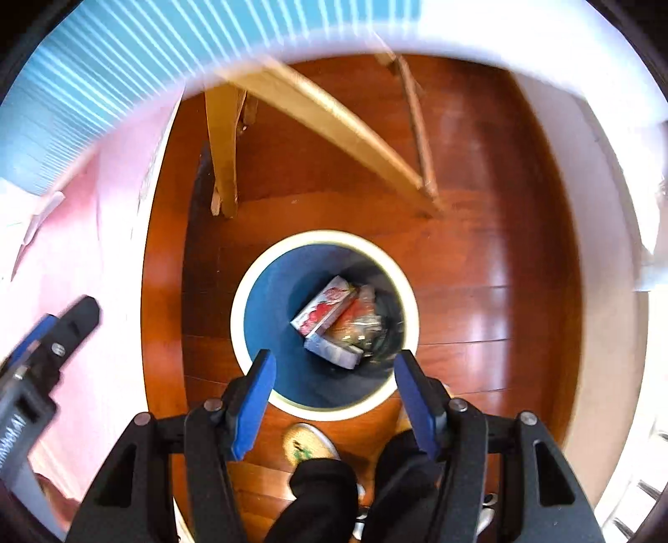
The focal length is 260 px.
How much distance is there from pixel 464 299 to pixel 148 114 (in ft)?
2.465

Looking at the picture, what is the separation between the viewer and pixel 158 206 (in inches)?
14.61

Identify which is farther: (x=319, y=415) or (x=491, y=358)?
(x=491, y=358)

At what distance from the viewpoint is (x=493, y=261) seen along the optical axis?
51.2 cm

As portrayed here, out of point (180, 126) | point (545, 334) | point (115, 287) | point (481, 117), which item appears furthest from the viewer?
point (481, 117)

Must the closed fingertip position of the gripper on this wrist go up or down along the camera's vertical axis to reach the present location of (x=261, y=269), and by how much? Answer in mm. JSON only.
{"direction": "up", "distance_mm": 61}

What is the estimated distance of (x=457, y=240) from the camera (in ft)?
1.737

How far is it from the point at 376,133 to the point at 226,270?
53.3cm

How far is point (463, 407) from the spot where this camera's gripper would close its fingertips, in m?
0.071

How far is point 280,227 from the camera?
0.599 m

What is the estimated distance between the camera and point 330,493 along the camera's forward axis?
0.351 m

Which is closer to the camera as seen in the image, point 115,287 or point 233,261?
point 115,287

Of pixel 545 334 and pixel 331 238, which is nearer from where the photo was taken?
pixel 331 238

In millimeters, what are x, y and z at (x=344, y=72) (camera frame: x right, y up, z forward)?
(33, 709, 618)

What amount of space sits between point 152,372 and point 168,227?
10.85 inches

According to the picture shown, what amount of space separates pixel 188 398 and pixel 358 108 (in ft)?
3.170

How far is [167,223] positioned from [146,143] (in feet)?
0.539

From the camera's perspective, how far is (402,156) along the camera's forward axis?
0.567 m

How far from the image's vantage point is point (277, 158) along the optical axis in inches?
24.31

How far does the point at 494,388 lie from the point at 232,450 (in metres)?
0.616

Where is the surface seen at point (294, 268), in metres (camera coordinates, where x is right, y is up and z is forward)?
(-0.066, 0.031, 0.412)

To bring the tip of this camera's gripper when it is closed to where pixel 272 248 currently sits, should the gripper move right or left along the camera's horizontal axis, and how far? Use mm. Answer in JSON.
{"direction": "left", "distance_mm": 85}

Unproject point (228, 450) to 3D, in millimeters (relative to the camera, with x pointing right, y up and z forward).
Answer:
(-35, -54, 66)

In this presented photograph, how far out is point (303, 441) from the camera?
1.627 feet

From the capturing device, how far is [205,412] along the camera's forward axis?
77mm

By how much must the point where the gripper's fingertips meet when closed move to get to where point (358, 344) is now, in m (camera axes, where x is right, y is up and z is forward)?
(0.047, -0.080, 0.385)

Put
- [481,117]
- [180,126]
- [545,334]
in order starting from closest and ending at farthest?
1. [180,126]
2. [545,334]
3. [481,117]
